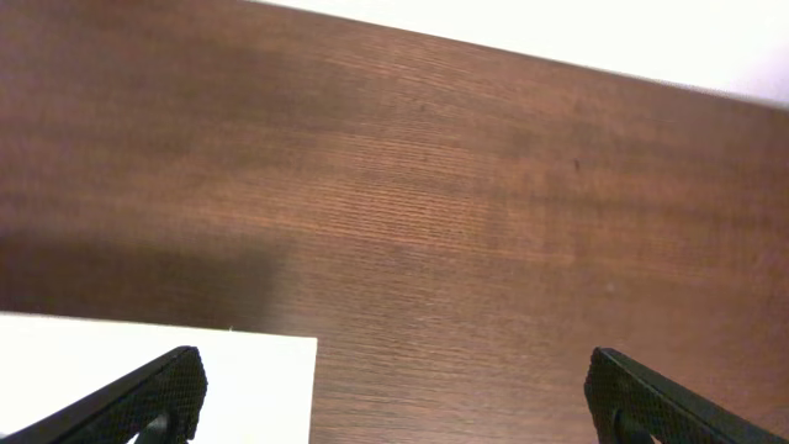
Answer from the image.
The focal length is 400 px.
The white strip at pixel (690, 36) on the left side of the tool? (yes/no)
No.

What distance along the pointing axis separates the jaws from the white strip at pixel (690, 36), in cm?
Projected onto the approach axis, the distance from the fingertips to the white strip at pixel (690, 36) comes to 20.7 centimetres.

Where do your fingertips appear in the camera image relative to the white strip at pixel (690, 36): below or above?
The fingertips appear below the white strip at pixel (690, 36) in the camera image.

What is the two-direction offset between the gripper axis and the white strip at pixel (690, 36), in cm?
To center the white strip at pixel (690, 36) on the tool axis, the gripper moves 18.9 centimetres right and 7.3 centimetres up.

